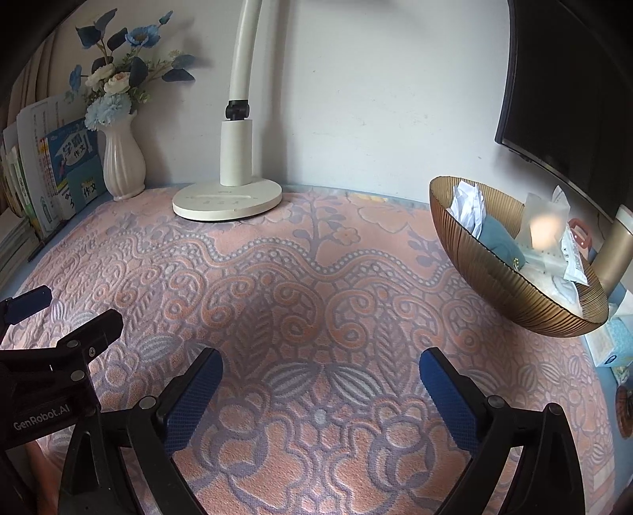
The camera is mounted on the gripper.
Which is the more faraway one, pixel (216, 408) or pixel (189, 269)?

pixel (189, 269)

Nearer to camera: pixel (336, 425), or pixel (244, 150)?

pixel (336, 425)

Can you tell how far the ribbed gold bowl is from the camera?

roughly 13.2 centimetres

